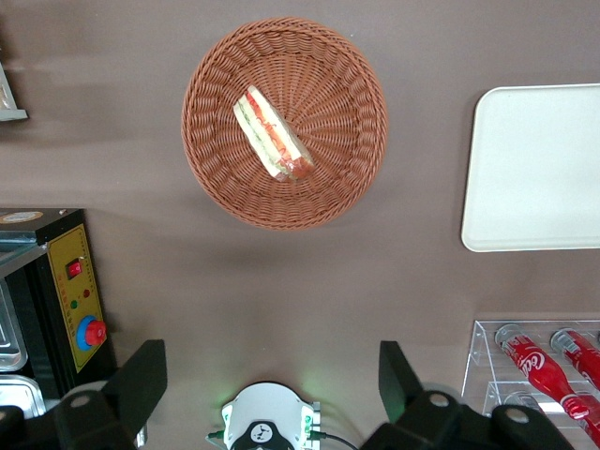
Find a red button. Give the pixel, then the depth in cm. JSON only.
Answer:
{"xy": [75, 269], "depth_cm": 58.5}

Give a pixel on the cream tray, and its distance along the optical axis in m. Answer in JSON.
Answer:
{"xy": [534, 169], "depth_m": 0.584}

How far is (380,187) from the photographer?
0.599m

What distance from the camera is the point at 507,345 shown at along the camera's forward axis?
25.49 inches

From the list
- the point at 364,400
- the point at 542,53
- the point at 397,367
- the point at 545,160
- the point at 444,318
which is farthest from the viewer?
the point at 364,400

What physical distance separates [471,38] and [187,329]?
68.0 centimetres

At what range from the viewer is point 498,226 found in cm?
61.7

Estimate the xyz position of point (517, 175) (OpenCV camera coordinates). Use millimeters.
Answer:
(349, -88, 588)

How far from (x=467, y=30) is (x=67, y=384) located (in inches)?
32.15

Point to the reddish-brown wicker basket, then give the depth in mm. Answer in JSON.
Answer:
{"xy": [347, 178], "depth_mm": 564}

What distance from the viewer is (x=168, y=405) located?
29.69 inches

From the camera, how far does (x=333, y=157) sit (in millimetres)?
569

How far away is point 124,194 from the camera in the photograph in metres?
0.606

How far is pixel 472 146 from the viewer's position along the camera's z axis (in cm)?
57.3

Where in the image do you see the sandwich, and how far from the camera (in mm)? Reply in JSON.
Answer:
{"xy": [272, 133], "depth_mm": 477}

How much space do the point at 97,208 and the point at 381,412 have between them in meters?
0.675

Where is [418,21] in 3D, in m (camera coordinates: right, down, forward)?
(0.167, -0.300, 0.518)

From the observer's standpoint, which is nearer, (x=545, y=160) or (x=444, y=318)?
(x=545, y=160)

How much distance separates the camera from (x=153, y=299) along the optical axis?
0.672m

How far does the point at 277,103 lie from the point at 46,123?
36.8cm

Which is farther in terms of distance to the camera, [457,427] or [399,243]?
[399,243]
